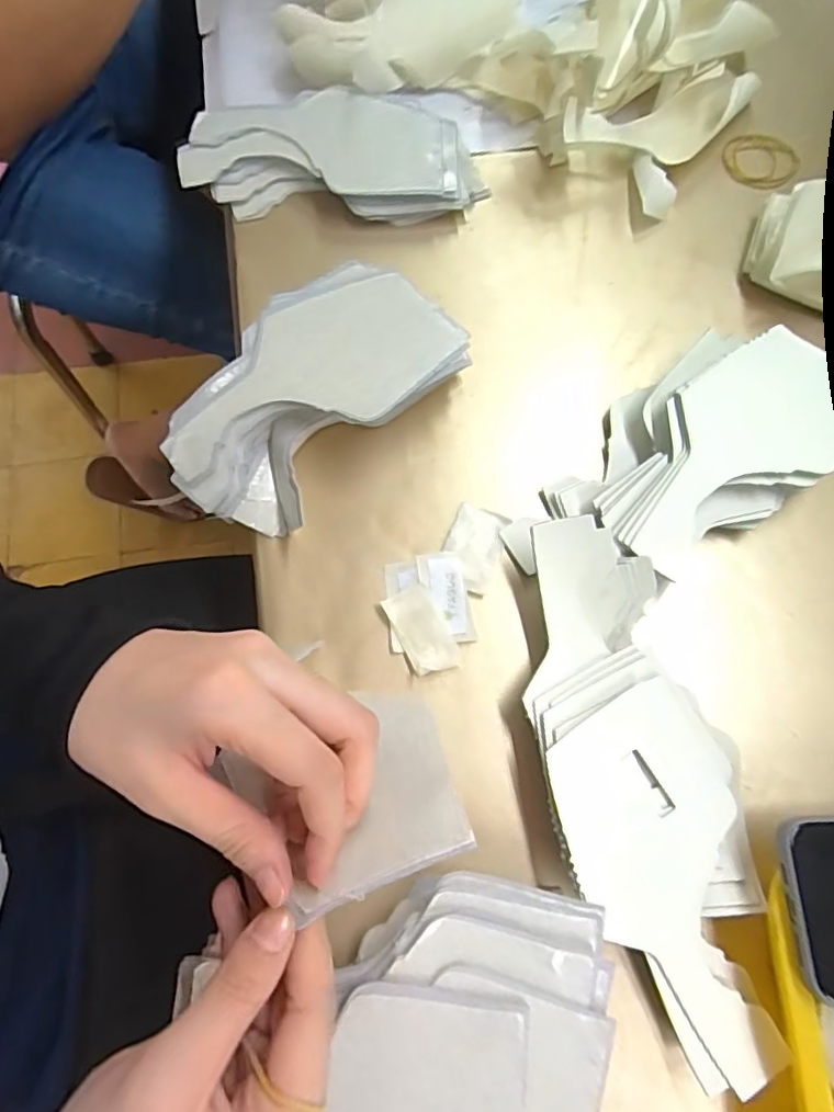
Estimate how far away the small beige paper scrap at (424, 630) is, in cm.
36.7
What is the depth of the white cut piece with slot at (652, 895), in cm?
31.3
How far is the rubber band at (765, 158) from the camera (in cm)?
47.6
